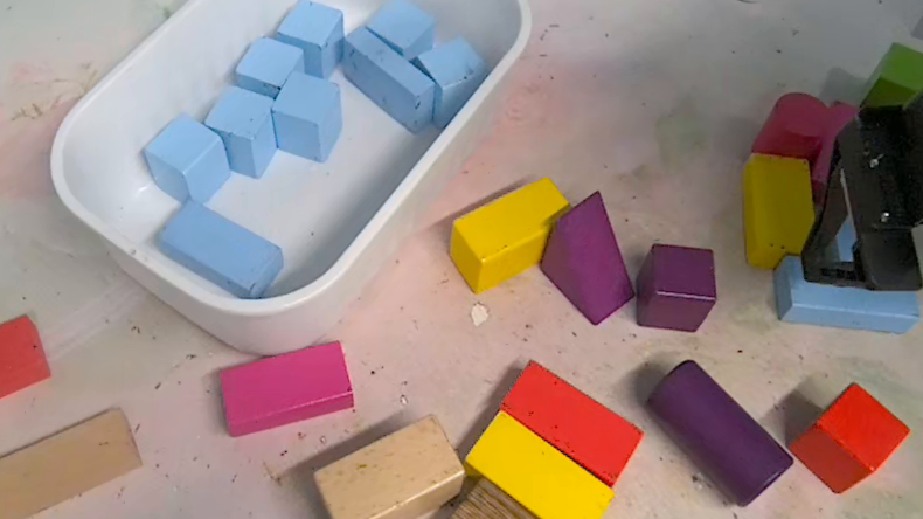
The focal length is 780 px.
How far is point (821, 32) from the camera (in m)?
0.49
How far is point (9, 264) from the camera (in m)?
0.42
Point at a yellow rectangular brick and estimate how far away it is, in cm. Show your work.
Location: (498, 239)
Endpoints: (454, 262), (569, 205)
Size in the image = √((569 − 454)² + (262 − 205)²) = 128 px
True size ≈ 6.4 cm
Distance from the camera = focal length × true size / size in the image = 780 × 6.4 / 128 = 39.0 cm
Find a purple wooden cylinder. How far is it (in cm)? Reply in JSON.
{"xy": [723, 438], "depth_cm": 33.8}
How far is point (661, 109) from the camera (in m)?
0.46
